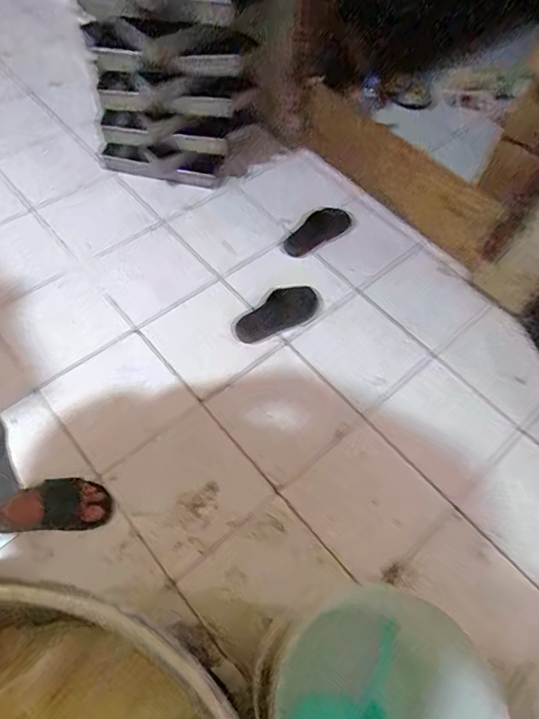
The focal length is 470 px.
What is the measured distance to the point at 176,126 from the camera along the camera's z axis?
1.693 m

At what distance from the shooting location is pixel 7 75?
1896 millimetres

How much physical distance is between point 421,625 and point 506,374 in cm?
65.9

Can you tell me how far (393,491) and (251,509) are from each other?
1.109ft

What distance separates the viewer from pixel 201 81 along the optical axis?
5.515 ft

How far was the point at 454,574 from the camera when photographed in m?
1.012

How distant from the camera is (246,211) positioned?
64.12 inches

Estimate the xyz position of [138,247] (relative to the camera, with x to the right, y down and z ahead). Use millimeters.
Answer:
(-453, -387, 1635)

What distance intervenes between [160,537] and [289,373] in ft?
1.770

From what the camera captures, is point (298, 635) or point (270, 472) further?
point (270, 472)

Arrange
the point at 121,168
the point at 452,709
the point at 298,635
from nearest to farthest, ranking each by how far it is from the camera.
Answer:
the point at 452,709
the point at 298,635
the point at 121,168

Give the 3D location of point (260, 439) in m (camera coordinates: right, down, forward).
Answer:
(-0.024, 0.206, 1.220)

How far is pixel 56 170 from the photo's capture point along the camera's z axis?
1.776 metres

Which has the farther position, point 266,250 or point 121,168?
point 121,168

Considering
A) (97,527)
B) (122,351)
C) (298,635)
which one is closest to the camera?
(298,635)

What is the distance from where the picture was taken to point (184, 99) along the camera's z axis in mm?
1653

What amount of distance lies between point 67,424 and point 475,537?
101.2 cm

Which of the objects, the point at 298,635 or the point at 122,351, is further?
the point at 122,351

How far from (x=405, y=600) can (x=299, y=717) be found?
0.284 m

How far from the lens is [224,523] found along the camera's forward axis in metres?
1.069

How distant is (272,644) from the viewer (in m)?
0.937

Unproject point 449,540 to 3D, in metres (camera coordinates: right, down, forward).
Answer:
(0.401, 0.404, 1.059)

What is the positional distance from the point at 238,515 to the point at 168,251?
3.055 feet
